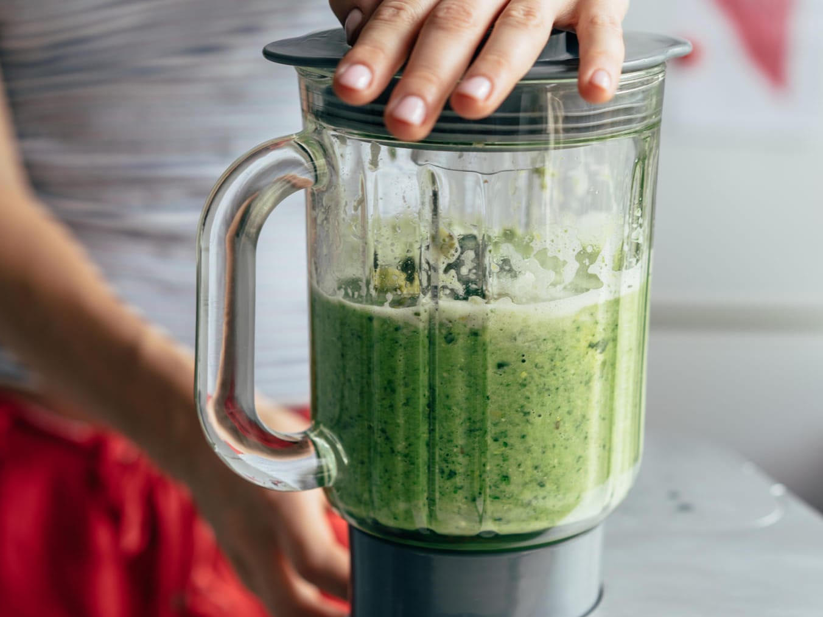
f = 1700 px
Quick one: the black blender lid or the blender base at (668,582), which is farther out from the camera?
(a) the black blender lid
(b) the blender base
b
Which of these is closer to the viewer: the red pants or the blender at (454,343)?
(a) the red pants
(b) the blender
b
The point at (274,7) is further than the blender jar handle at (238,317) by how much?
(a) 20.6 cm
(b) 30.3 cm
b
